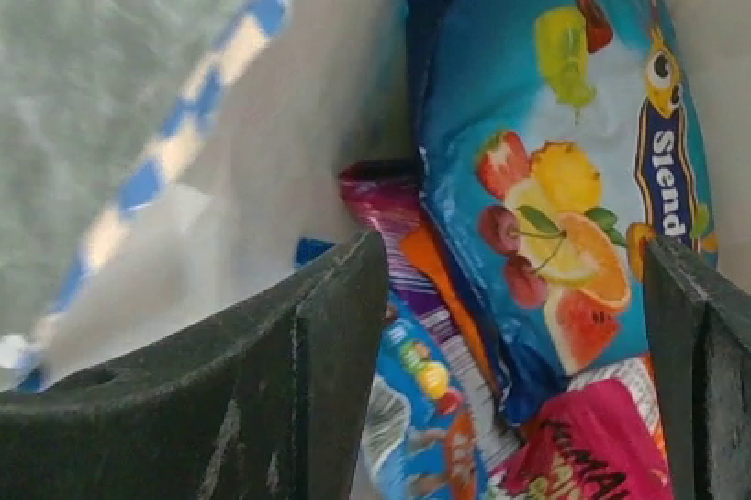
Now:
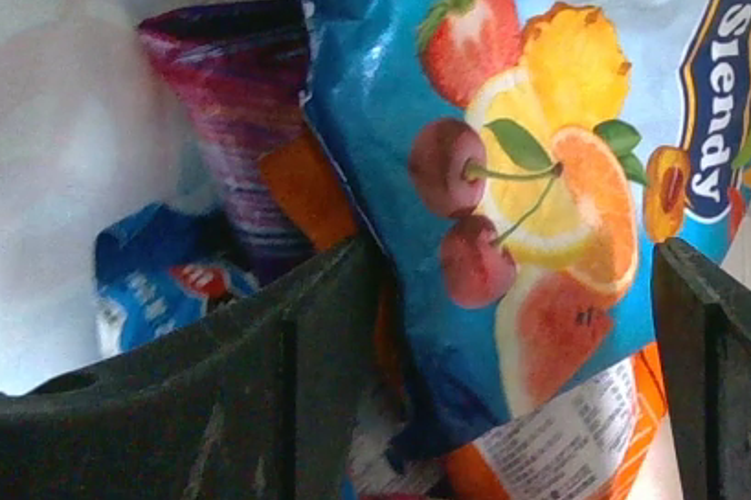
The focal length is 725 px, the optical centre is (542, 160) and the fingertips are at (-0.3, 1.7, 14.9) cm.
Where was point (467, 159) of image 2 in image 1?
[508, 225]
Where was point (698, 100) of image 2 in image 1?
[651, 192]
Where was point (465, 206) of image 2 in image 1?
[511, 250]
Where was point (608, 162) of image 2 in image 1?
[598, 233]
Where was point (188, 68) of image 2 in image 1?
[361, 194]
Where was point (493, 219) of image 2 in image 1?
[529, 258]
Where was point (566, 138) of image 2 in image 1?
[566, 217]
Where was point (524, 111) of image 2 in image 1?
[537, 201]
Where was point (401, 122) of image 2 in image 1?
[471, 208]
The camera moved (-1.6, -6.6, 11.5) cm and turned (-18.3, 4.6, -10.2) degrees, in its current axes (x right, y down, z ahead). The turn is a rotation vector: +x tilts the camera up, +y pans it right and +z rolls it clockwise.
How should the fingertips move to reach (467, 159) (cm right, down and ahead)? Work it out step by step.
In image 1: (508, 225)
Lens distortion: small
Corrected for the turn = (508, 225) rotated by (18.3, -4.6, 10.2) degrees = (457, -22)
Disparity in y = -22 - 159 = -181 px
Pixels from centre = -22 - 160 = -182 px
Depth = (focal length * move down - pixels from centre * move ahead) / disparity = (725 * (-6.6) - (-182) * 11.5) / (-181) = (-4785 - (-2093)) / (-181) = -2692 / (-181) = 14.9 cm
Right of the camera = (x - centre x) * depth / focal length = (467 - 542) * 14.9 / 725 = -1.5 cm
Down from the camera = (y - centre y) * depth / focal length = (159 - 160) * 14.9 / 725 = 0.0 cm
Offset = (right, down, depth) - fingertips = (-1.5, 0.0, 14.9) - (-0.3, 1.7, 14.9) = (-1.2, -1.7, 0.0) cm
Is that point where the fingertips would close? maybe
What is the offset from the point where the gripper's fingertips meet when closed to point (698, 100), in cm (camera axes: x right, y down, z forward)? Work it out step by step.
In image 1: (651, 192)
Lens distortion: small
Corrected for the turn = (651, 192) rotated by (18.3, -4.6, 10.2) degrees = (608, -28)
Disparity in y = -28 - 100 = -128 px
Pixels from centre = -28 - 160 = -188 px
Depth = (focal length * move down - pixels from centre * move ahead) / disparity = (725 * (-6.6) - (-188) * 11.5) / (-128) = (-4785 - (-2162)) / (-128) = -2623 / (-128) = 20.5 cm
Right of the camera = (x - centre x) * depth / focal length = (698 - 542) * 20.5 / 725 = 4.4 cm
Down from the camera = (y - centre y) * depth / focal length = (100 - 160) * 20.5 / 725 = -1.7 cm
Offset = (right, down, depth) - fingertips = (4.4, -1.7, 20.5) - (-0.3, 1.7, 14.9) = (4.7, -3.4, 5.6) cm
Is that point where the fingertips would close? no
